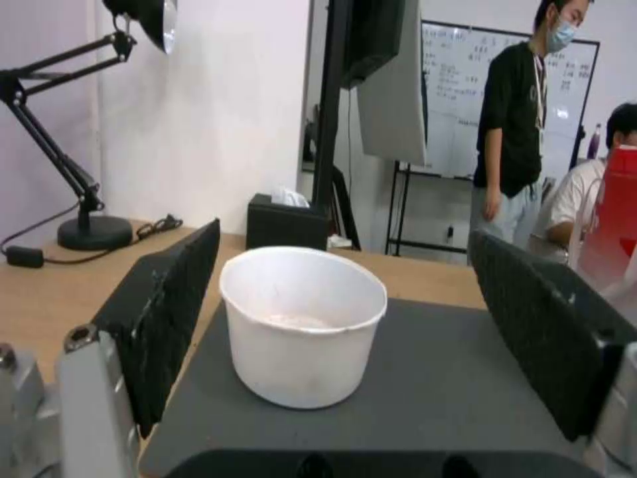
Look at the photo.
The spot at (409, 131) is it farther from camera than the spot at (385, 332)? yes
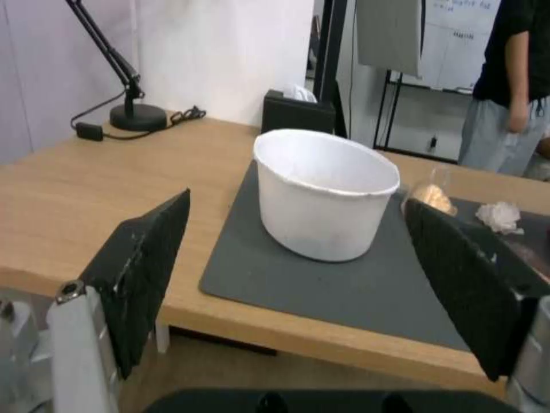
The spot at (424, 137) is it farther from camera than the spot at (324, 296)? yes
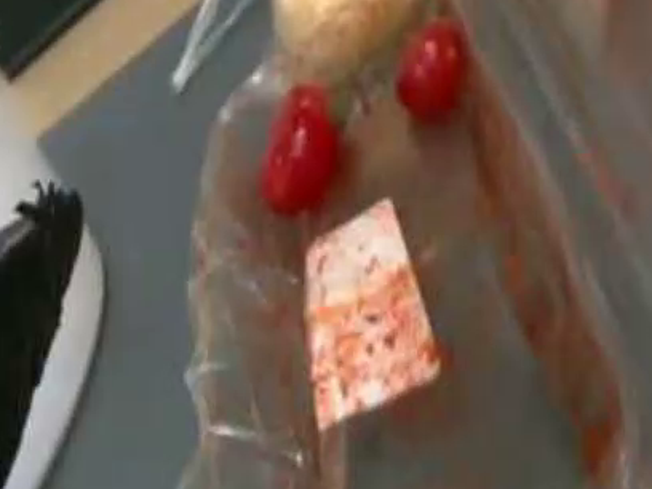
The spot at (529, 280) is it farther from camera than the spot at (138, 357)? no
